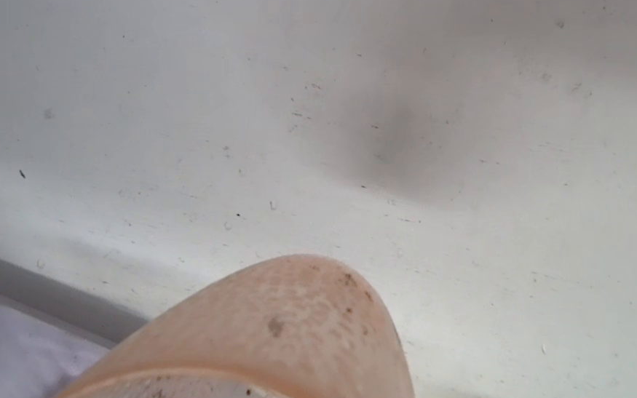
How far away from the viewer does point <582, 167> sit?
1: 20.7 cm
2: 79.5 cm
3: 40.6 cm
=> 1
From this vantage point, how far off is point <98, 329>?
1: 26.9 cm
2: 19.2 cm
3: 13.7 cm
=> 1
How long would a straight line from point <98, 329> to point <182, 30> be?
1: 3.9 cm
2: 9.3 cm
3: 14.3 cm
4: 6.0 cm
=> 3
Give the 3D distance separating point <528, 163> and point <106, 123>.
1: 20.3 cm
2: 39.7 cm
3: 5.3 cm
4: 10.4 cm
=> 1
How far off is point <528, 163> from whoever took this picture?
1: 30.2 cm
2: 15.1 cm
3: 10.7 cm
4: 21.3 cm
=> 4
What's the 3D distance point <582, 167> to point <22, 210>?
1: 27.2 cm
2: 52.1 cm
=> 1
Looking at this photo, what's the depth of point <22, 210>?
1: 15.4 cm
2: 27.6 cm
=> 2
